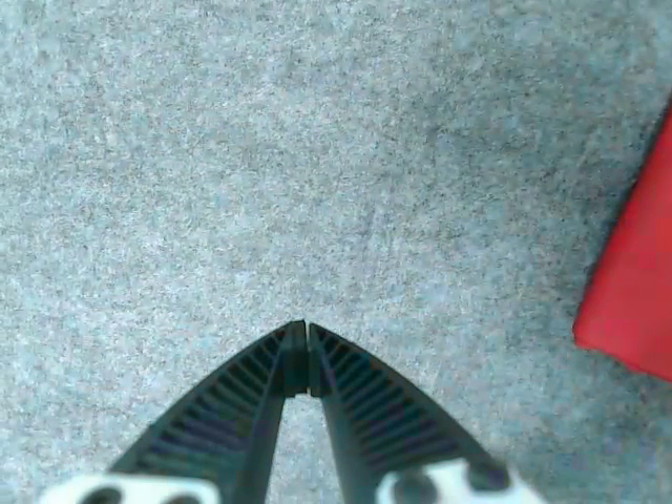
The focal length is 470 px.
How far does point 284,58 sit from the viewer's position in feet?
0.748

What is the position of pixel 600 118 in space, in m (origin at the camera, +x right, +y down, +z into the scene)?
(0.125, -0.064, 0.224)

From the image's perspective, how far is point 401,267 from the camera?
0.795 feet

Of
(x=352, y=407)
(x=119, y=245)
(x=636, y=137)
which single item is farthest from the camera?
(x=119, y=245)

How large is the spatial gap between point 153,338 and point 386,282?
130mm

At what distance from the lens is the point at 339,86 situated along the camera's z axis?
0.749 feet

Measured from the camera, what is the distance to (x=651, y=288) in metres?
0.227

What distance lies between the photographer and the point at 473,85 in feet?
0.738

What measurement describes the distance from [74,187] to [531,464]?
0.283m

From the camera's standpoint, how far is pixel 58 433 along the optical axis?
0.888ft

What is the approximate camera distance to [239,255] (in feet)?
0.809

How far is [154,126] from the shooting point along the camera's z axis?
9.36 inches

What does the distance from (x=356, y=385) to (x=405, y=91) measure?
0.165 m

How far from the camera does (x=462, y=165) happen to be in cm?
23.2

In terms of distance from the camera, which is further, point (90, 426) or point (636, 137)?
point (90, 426)

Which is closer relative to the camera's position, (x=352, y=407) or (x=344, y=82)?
(x=352, y=407)

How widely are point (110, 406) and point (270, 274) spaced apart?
4.71 inches

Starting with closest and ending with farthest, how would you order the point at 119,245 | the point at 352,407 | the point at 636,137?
the point at 352,407
the point at 636,137
the point at 119,245

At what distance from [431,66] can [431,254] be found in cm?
9.0

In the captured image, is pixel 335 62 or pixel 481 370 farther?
pixel 481 370

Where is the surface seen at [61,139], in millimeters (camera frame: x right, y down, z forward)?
(-139, -58, 242)

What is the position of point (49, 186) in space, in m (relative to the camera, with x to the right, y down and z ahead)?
(-0.148, -0.035, 0.246)

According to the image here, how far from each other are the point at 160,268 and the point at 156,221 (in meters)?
0.025
